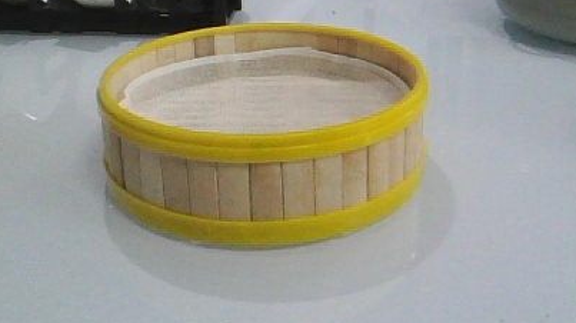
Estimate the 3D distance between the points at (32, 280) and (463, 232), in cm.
24.6
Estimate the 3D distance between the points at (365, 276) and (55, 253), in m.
0.178
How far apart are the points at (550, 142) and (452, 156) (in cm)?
8.2
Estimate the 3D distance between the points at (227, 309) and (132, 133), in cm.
11.7
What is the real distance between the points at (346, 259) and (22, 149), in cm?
27.4
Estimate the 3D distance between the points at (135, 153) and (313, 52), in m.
0.210
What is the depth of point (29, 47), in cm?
75.1
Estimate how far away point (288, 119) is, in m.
0.496
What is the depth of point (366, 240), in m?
0.414
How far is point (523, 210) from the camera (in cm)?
44.3
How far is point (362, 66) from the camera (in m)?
0.552
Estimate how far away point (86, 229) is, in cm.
42.6
